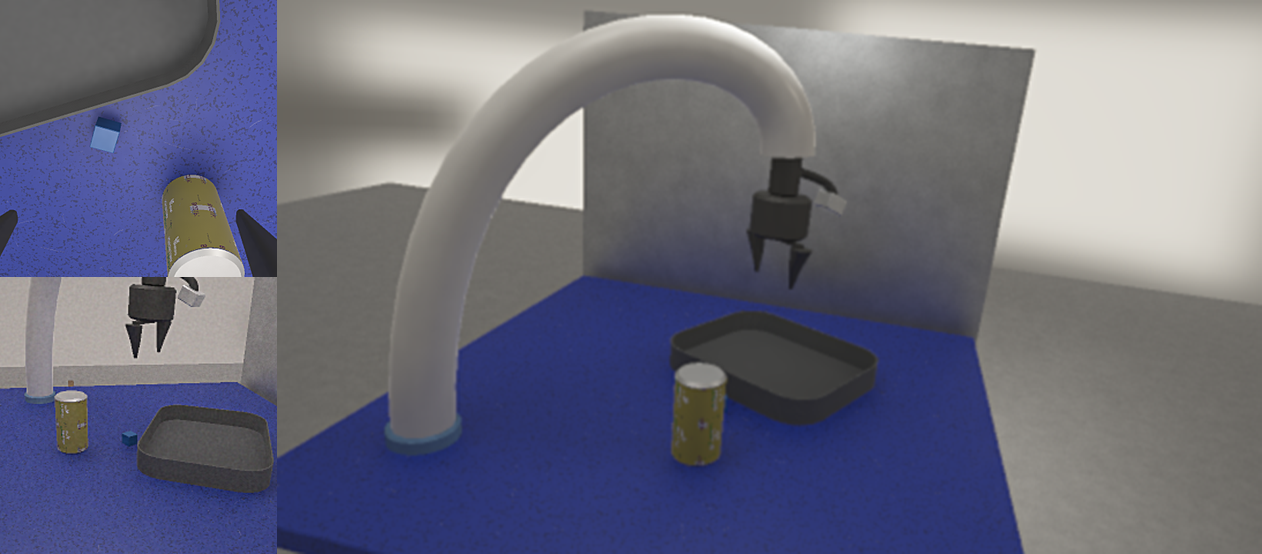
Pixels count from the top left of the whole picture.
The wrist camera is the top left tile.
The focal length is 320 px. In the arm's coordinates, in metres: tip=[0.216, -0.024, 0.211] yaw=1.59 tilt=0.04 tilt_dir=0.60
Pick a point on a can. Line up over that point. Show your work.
Can: pixel (198, 231)
Spot straight below the gripper: (138, 77)
Error right in the picture: about 0.052 m
Error up in the picture: about -0.112 m
Picture right, in the arm's axes = (cos(yaw), sin(yaw)) = (cos(1.59), sin(1.59)) = (-0.019, 1.000)
Picture up, in the arm's axes = (-sin(yaw), cos(yaw)) = (-1.000, -0.019)
Move = error right * picture right + error up * picture up = 0.052 * (-0.019, 1.000) + (-0.112) * (-1.000, -0.019) = (0.111, 0.054) m
Goal = tip + move = (0.216, -0.024) + (0.111, 0.054) = (0.327, 0.030) m
Length of the move = sqrt(0.111^2 + 0.054^2) = 0.123 m
Lined up already (within 0.02 m)? 0.123 >= 0.02, so no
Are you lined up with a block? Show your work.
Block: pixel (105, 134)
Spot straight below the gripper: (138, 77)
Error right in the picture: about -0.033 m
Error up in the picture: about -0.052 m
Picture right, in the arm's axes = (cos(yaw), sin(yaw)) = (cos(1.59), sin(1.59)) = (-0.019, 1.000)
Picture up, in the arm's axes = (-sin(yaw), cos(yaw)) = (-1.000, -0.019)
Move = error right * picture right + error up * picture up = -0.033 * (-0.019, 1.000) + (-0.052) * (-1.000, -0.019) = (0.053, -0.032) m
Goal = tip + move = (0.216, -0.024) + (0.053, -0.032) = (0.269, -0.056) m
Length of the move = sqrt(0.053^2 + (-0.032)^2) = 0.062 m
Lined up (within 0.02 m)? 0.062 >= 0.02, so no
